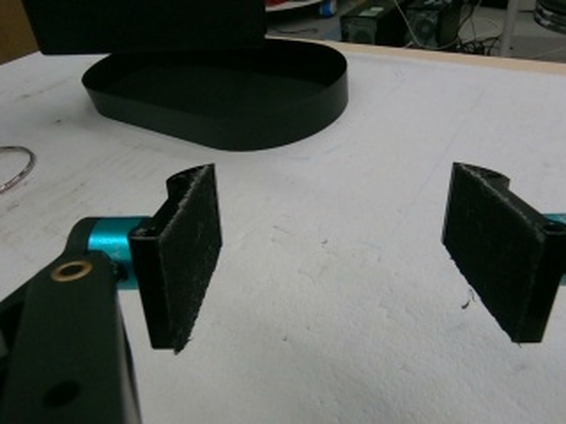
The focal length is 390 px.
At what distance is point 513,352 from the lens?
0.493ft

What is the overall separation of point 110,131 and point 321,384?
0.313m

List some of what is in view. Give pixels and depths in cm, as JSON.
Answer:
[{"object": "tray", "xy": [282, 119], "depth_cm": 28.4}, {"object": "case", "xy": [147, 23], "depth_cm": 36.8}]

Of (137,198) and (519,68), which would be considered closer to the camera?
(137,198)

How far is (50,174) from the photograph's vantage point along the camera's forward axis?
0.325 meters

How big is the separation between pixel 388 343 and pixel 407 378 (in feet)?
0.055

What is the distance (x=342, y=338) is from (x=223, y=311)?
0.060 meters

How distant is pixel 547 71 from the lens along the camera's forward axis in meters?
0.328

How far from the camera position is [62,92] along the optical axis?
474 mm

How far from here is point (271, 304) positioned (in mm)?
189

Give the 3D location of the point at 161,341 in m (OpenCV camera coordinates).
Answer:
(-0.025, 0.027, 0.081)

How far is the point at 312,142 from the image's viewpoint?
29.6 cm

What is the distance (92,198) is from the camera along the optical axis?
0.287 metres

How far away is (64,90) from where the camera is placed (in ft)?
1.574

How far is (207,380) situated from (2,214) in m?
0.226

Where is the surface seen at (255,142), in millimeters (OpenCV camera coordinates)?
(-20, -53, 295)

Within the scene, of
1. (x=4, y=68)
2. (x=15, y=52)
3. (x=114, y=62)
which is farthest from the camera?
(x=15, y=52)

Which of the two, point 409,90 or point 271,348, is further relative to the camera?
point 409,90
